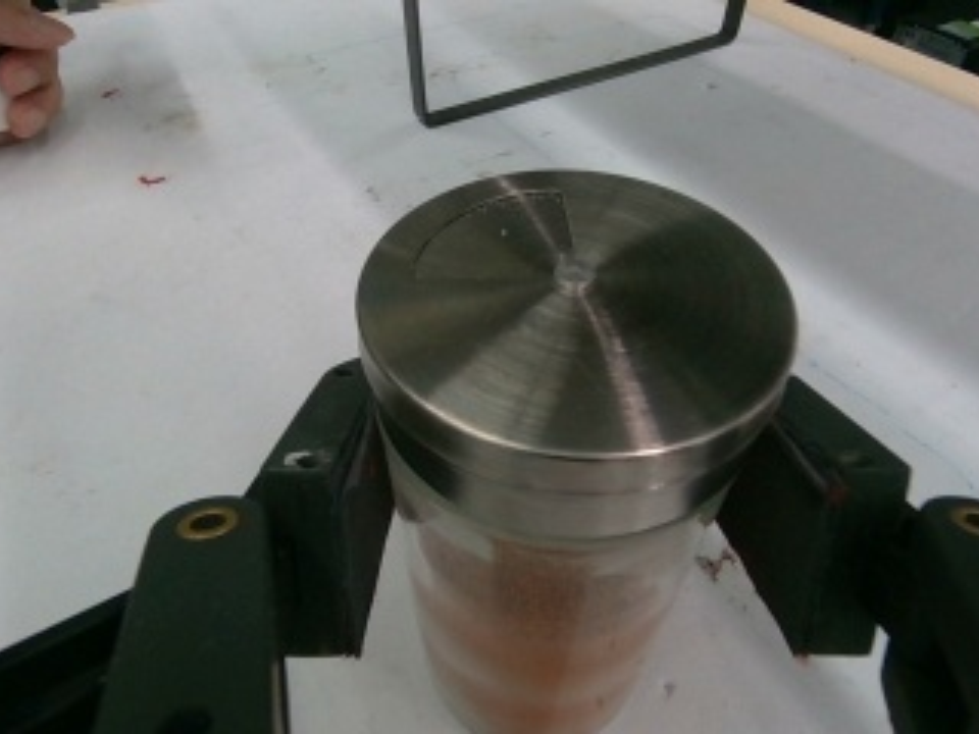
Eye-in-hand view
**What width must the gripper clear to close on the lid at pixel column 576, row 313? A rough figure will do. Tell me briefly.**
The real width of the lid at pixel column 576, row 313 is roughly 4 cm.

